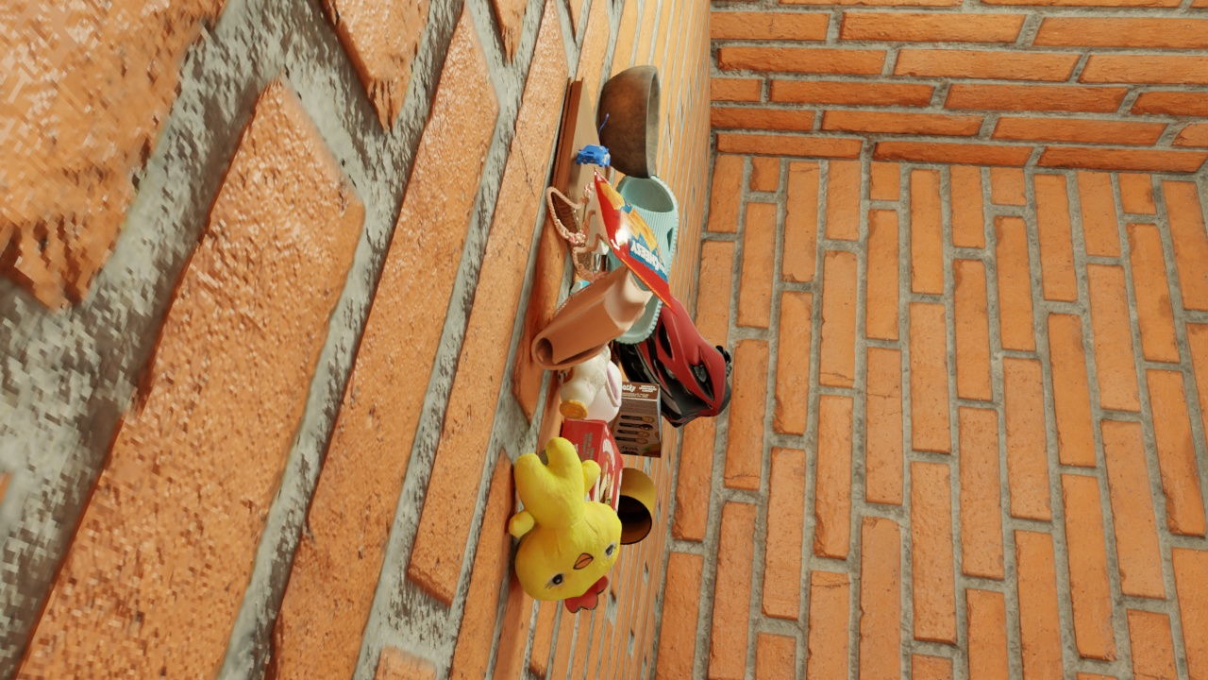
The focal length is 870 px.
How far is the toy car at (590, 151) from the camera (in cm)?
101.0
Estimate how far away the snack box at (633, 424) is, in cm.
144.1
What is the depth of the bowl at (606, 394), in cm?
129.0
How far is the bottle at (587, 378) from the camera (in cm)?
108.3
